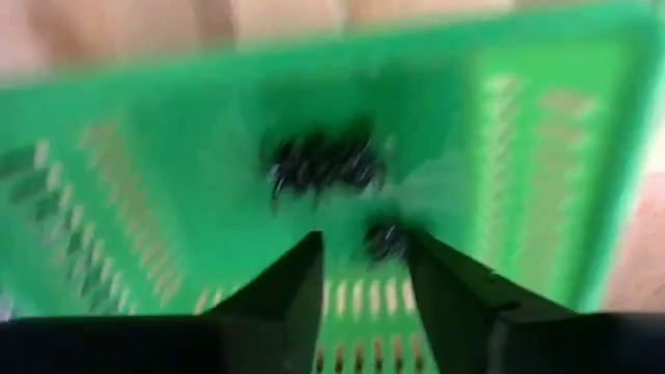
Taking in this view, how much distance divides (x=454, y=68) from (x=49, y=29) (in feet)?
0.444

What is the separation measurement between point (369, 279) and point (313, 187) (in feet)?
0.166

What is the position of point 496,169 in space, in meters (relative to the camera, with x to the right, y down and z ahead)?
(0.055, -0.006, 0.118)

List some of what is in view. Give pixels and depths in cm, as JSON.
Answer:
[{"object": "green tray", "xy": [124, 124], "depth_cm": 12.2}]

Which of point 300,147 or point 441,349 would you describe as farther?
point 300,147

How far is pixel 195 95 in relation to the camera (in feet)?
0.380

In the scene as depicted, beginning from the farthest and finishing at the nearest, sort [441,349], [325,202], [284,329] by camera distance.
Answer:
[325,202] > [441,349] > [284,329]

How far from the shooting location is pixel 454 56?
10.4cm

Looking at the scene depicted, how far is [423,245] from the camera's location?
92 mm

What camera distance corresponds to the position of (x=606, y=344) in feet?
0.122

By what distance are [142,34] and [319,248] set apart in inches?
3.62

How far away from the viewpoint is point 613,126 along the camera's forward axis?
65 millimetres

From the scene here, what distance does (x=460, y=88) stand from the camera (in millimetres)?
109

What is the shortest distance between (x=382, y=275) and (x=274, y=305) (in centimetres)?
9.3

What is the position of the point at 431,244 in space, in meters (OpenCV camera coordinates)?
(0.025, 0.016, 0.092)

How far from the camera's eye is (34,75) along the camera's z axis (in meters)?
0.120

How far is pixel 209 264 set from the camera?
151 millimetres

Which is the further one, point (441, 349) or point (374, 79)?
point (374, 79)
